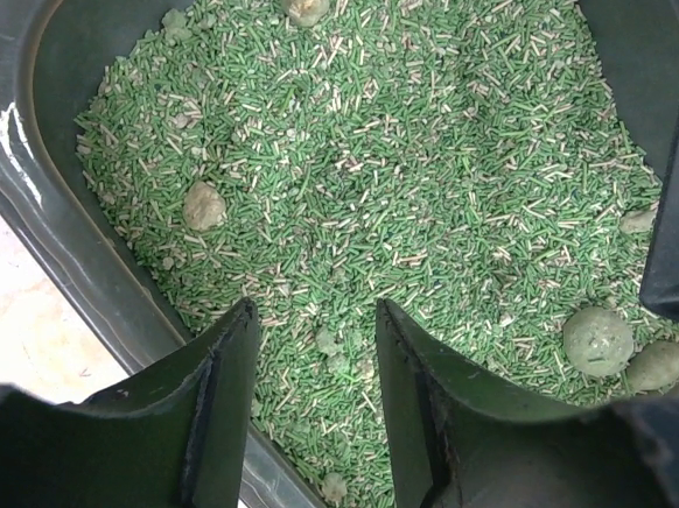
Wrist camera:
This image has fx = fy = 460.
**Does the litter box at (36, 35) sit on the left-hand side of the gripper in this picture?
[1] Yes [2] No**
[1] Yes

**how much further does the gripper need to advance to be level with the litter box at (36, 35)
[1] 4.3 cm [2] 2.1 cm [3] 8.7 cm**
[2] 2.1 cm

